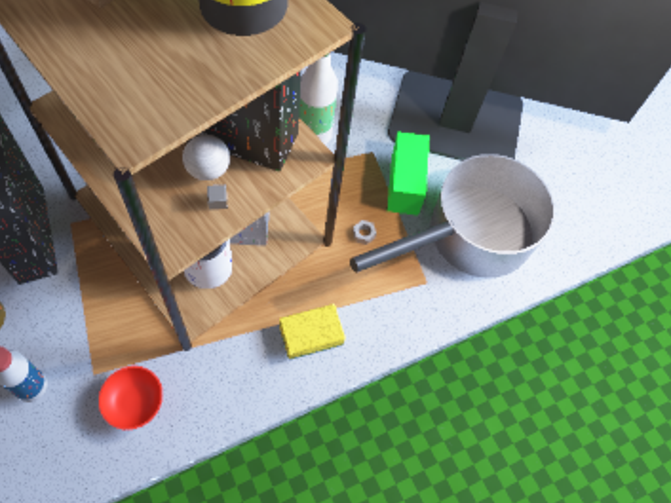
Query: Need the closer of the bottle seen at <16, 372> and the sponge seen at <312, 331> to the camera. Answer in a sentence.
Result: Between the sponge seen at <312, 331> and the bottle seen at <16, 372>, the nearer to the camera turns out to be the bottle.
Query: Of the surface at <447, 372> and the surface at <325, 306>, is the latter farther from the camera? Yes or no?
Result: no
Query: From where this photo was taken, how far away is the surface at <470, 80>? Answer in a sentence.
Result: The camera sees the surface at <470, 80> at a depth of 108.1 cm.
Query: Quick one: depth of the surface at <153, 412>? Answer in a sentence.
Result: The distance between the lens and the surface at <153, 412> is 95.8 cm.
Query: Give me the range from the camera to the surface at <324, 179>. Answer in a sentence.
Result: Looking through the camera, the surface at <324, 179> is about 115.0 cm away.
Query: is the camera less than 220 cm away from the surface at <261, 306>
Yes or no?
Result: yes
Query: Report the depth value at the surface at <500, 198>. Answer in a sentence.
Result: The camera sees the surface at <500, 198> at a depth of 115.5 cm.
